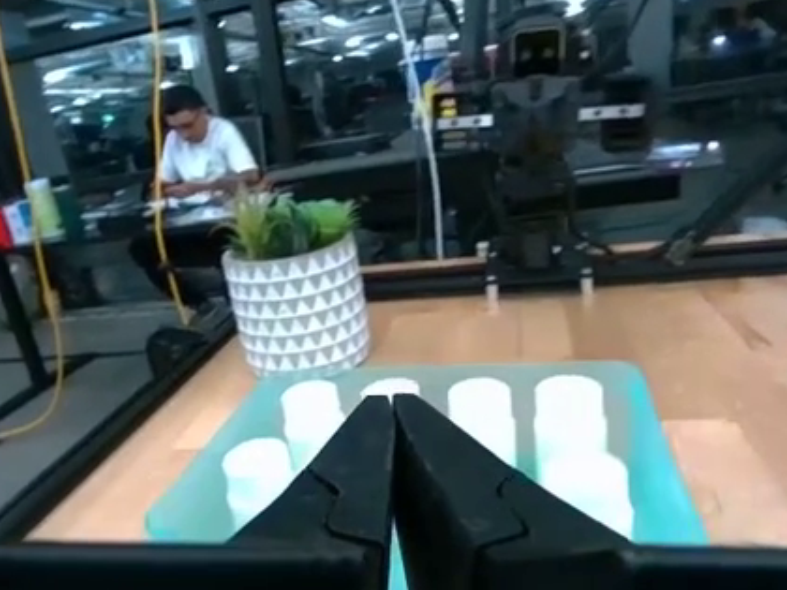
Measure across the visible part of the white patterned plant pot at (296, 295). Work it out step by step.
Actual span ≈ 12.4 cm
Edges: (236, 320), (364, 302)
Span in pixels = sqrt((364 - 236)^2 + (320 - 302)^2) = 129 px
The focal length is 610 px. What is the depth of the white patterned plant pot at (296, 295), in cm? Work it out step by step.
Depth = focal length * actual span / span in pixels = 610 * 12.4 / 129 = 58.6 cm
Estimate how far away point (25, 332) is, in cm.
281.1
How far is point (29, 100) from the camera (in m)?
3.470
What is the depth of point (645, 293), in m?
0.668
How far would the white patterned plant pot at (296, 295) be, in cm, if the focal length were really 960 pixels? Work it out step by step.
Depth = focal length * actual span / span in pixels = 960 * 12.4 / 129 = 92.3 cm
